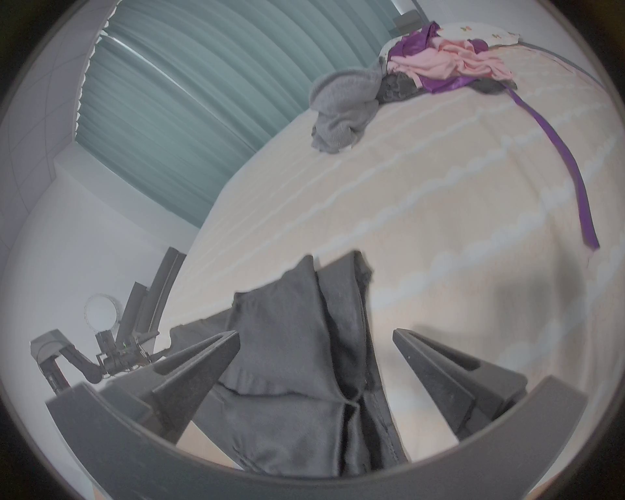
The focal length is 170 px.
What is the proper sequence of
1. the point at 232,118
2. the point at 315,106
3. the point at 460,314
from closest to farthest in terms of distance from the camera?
the point at 460,314 → the point at 315,106 → the point at 232,118

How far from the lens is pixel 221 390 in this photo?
6.90 inches

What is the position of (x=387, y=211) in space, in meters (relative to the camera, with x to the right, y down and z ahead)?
(0.078, -0.040, 0.164)

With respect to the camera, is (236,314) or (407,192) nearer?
(407,192)

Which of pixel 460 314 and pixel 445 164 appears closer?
pixel 460 314

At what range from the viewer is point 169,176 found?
1496 millimetres

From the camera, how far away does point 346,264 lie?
0.492 feet

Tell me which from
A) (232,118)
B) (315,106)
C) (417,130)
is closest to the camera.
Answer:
(417,130)

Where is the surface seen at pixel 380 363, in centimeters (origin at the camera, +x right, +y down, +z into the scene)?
(4.9, 8.1, 10.3)

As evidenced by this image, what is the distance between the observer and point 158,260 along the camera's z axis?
174.1 centimetres

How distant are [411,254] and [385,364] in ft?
0.288

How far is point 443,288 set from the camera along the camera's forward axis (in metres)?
0.100

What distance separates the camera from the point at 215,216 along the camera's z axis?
801 millimetres

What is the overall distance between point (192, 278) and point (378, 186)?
665 millimetres

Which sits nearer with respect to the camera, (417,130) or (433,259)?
(433,259)

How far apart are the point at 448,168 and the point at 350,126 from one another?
201 mm

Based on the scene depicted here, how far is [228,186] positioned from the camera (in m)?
1.110

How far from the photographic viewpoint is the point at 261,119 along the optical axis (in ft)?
3.770

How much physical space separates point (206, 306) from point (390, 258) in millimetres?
393

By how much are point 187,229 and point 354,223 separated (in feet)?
9.001

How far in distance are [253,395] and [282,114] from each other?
5.270 ft

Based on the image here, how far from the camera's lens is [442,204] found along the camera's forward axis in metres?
0.127

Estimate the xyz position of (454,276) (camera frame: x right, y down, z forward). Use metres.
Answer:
(0.101, 0.019, 0.098)
